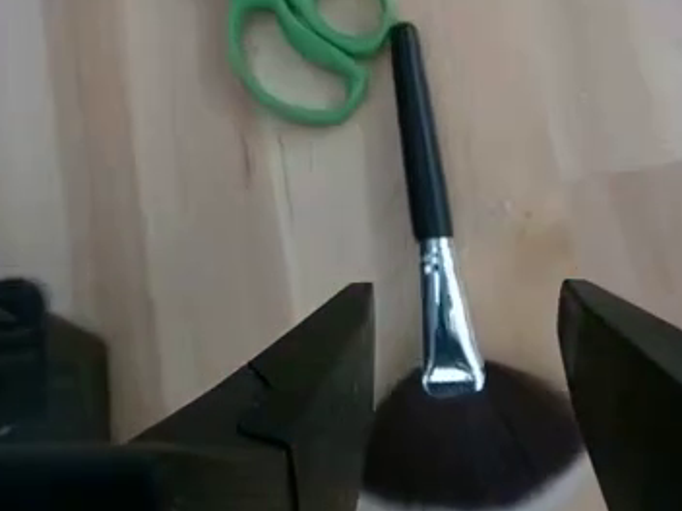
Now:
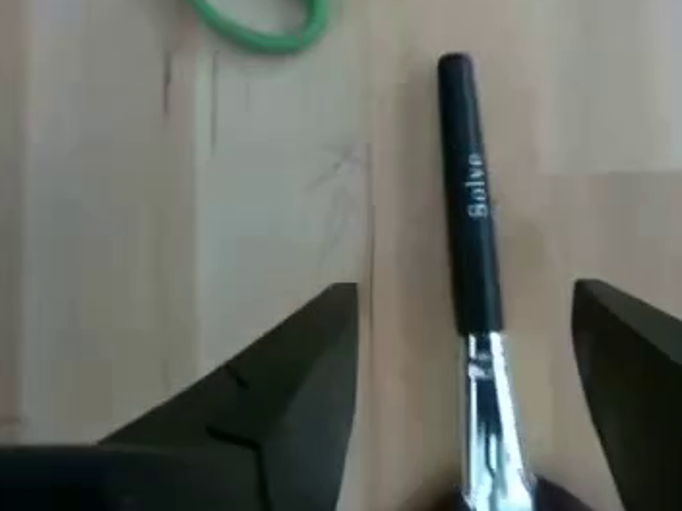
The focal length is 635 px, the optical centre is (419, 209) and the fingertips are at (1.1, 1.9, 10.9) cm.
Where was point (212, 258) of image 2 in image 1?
[302, 299]
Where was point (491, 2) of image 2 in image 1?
[496, 47]
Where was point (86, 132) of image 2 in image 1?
[188, 211]
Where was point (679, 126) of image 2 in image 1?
[675, 123]
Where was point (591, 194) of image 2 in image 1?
[608, 191]
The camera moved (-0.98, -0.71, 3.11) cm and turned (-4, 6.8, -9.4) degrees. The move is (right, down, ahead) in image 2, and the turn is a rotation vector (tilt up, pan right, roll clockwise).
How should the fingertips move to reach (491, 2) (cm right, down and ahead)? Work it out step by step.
In image 1: (496, 47)
Lens distortion: small
Without the rotation = (496, 47) rotated by (4, -6.8, 9.4) degrees = (451, 10)
Disparity in x = 451 - 491 = -40 px
Pixels from centre = 451 - 419 = 32 px
Depth = (focal length * move right - pixels from centre * move ahead) / disparity = (635 * (-0.98) - 32 * 3.11) / (-40) = (-622.3 - 99.52) / (-40) = -721.82 / (-40) = 18.0 cm
Right of the camera = (x - centre x) * depth / focal length = (491 - 419) * 18.0 / 635 = 2.0 cm
Down from the camera = (y - centre y) * depth / focal length = (2 - 209) * 18.0 / 635 = -5.9 cm
From the fingertips = (right, down, depth) - fingertips = (2.0, -5.9, 18.0) - (1.1, 1.9, 10.9) = (0.9, -7.8, 7.1) cm
Would the fingertips close on that exact spot? no
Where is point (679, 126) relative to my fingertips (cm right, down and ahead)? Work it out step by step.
In image 1: (675, 123)
Lens distortion: small
Without the rotation = (675, 123) rotated by (4, -6.8, 9.4) degrees = (607, 118)
Disparity in x = 607 - 679 = -72 px
Pixels from centre = 607 - 419 = 188 px
Depth = (focal length * move right - pixels from centre * move ahead) / disparity = (635 * (-0.98) - 188 * 3.11) / (-72) = (-622.3 - 584.68) / (-72) = -1206.98 / (-72) = 16.8 cm
Right of the camera = (x - centre x) * depth / focal length = (679 - 419) * 16.8 / 635 = 6.9 cm
Down from the camera = (y - centre y) * depth / focal length = (126 - 209) * 16.8 / 635 = -2.2 cm
From the fingertips = (right, down, depth) - fingertips = (6.9, -2.2, 16.8) - (1.1, 1.9, 10.9) = (5.8, -4.1, 5.9) cm
Would the fingertips close on that exact spot? no
